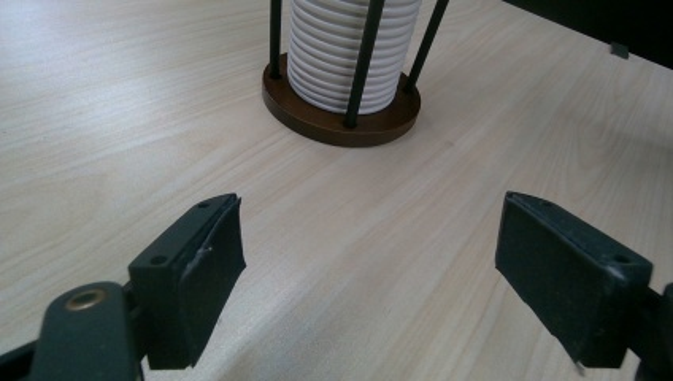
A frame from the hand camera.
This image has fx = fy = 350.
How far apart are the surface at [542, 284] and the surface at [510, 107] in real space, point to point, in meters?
0.242 m
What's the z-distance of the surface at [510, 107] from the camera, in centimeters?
28.2 cm
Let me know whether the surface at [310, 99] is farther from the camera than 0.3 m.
no
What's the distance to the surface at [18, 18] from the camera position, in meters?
0.235 m
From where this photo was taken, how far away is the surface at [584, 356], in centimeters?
6.7 cm
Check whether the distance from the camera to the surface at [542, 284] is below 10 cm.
yes
